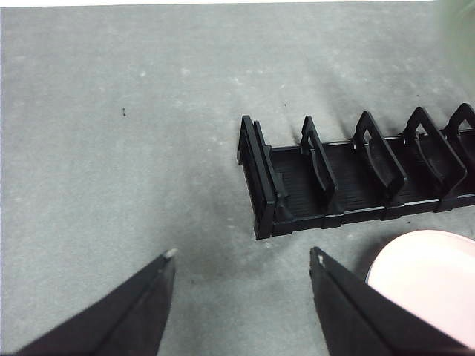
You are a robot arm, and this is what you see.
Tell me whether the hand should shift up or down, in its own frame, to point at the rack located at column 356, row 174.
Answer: down
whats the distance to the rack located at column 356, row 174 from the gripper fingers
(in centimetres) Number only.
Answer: 34.7
